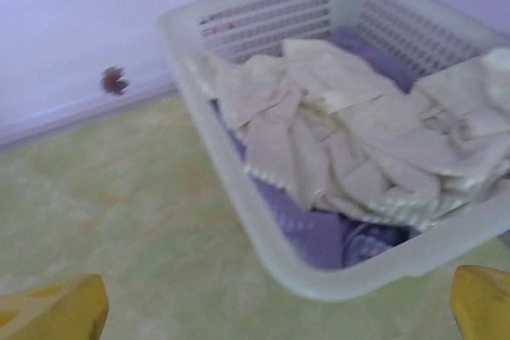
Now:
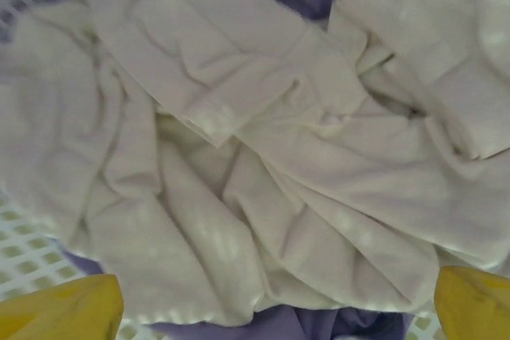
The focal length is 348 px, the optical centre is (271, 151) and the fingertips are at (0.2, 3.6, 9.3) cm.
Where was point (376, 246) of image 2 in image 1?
[403, 172]
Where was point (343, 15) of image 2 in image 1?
[418, 89]
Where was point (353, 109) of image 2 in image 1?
[411, 127]
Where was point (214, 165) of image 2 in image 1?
[320, 133]
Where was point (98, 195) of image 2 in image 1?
[259, 117]
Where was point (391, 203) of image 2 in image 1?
[418, 156]
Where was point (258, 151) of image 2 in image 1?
[349, 125]
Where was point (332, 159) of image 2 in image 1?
[390, 138]
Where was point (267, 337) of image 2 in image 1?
[316, 218]
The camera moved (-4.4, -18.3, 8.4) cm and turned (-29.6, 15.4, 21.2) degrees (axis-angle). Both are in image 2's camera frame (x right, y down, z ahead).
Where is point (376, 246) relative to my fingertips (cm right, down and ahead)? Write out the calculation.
Match in image 1: (403, 172)
Lens distortion: small
Corrected for the turn = (403, 172) rotated by (29.6, -15.4, -21.2) degrees = (278, -50)
Disparity in y = -50 - 246 = -296 px
Pixels from centre = -50 - 151 = -201 px
Depth = (focal length * move down - pixels from centre * move ahead) / disparity = (348 * (-18.3) - (-201) * 8.4) / (-296) = (-6368.4 - (-1688.4)) / (-296) = -4680 / (-296) = 15.8 cm
Right of the camera = (x - centre x) * depth / focal length = (376 - 271) * 15.8 / 348 = 4.8 cm
Down from the camera = (y - centre y) * depth / focal length = (246 - 151) * 15.8 / 348 = 4.3 cm
From the fingertips = (right, down, depth) - fingertips = (4.8, 4.3, 15.8) - (0.2, 3.6, 9.3) = (4.6, 0.7, 6.5) cm
Is that point where the fingertips would close? no
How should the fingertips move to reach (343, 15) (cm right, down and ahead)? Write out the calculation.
Match in image 1: (418, 89)
Lens distortion: small
Corrected for the turn = (418, 89) rotated by (29.6, -15.4, -21.2) degrees = (267, -169)
Disparity in y = -169 - 15 = -184 px
Pixels from centre = -169 - 151 = -320 px
Depth = (focal length * move down - pixels from centre * move ahead) / disparity = (348 * (-18.3) - (-320) * 8.4) / (-184) = (-6368.4 - (-2688)) / (-184) = -3680.4 / (-184) = 20.0 cm
Right of the camera = (x - centre x) * depth / focal length = (343 - 271) * 20.0 / 348 = 4.1 cm
Down from the camera = (y - centre y) * depth / focal length = (15 - 151) * 20.0 / 348 = -7.8 cm
From the fingertips = (right, down, depth) - fingertips = (4.1, -7.8, 20.0) - (0.2, 3.6, 9.3) = (3.9, -11.4, 10.7) cm
Is that point where the fingertips would close? no
